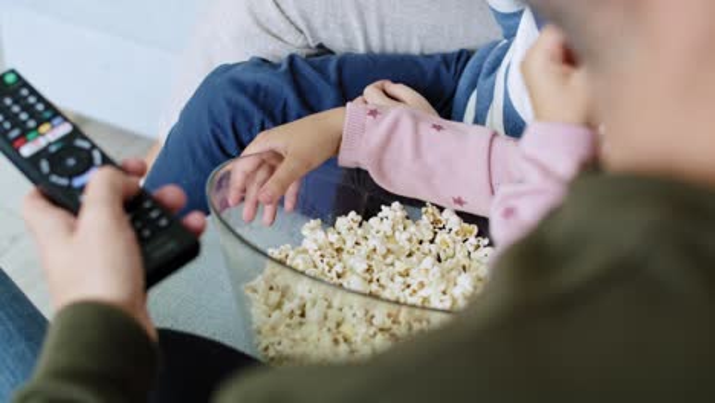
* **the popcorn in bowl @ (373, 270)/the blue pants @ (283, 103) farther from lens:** the blue pants
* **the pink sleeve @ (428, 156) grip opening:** 0.073 m
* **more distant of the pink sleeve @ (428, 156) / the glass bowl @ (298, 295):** the pink sleeve
